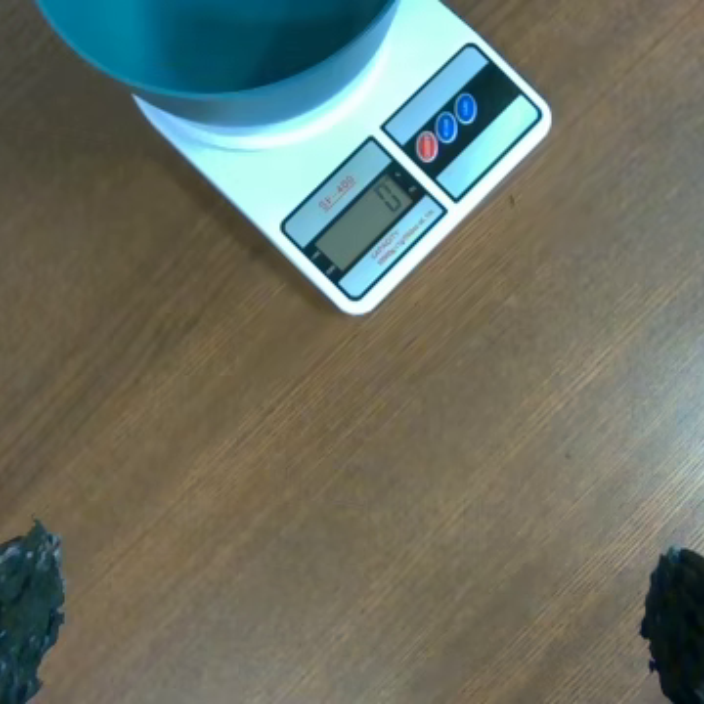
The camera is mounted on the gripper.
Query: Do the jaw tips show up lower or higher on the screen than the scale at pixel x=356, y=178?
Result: lower
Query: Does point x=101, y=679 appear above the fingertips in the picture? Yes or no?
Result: no
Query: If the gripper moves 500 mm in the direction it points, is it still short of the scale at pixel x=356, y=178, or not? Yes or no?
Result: no
